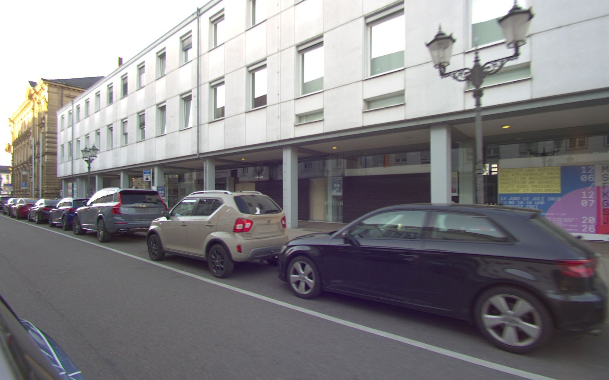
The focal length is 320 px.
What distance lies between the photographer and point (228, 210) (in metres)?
5.83

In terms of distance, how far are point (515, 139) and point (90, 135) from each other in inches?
1338

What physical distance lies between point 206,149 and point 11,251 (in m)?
9.82

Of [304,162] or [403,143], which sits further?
[304,162]

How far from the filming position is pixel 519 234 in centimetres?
313

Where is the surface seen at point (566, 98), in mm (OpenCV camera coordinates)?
(6196, -2038, 7358)

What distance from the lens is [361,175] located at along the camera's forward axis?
1457 centimetres

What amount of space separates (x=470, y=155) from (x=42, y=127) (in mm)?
56411

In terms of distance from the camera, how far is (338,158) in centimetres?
1625

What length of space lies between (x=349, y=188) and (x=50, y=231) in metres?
13.5

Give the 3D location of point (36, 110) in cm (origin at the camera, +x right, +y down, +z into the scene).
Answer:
(-4290, -1243, 5151)

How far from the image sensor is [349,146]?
44.0 feet

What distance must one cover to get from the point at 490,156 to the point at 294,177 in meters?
10.8

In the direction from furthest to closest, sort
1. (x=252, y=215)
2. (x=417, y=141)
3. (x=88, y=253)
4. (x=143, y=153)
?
1. (x=143, y=153)
2. (x=417, y=141)
3. (x=88, y=253)
4. (x=252, y=215)

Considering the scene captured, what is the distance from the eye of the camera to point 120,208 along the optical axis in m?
9.84

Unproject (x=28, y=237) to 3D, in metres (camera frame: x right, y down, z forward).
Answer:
(-9.84, 1.73, 11.46)

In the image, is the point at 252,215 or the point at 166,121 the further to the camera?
the point at 166,121

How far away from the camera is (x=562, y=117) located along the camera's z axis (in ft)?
28.7

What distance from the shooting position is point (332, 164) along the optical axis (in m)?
15.9

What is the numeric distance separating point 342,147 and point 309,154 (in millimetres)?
1902

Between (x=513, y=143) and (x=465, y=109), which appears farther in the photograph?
(x=513, y=143)

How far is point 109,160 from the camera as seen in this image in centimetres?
2705

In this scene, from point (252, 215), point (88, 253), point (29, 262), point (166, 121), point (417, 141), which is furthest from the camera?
point (166, 121)
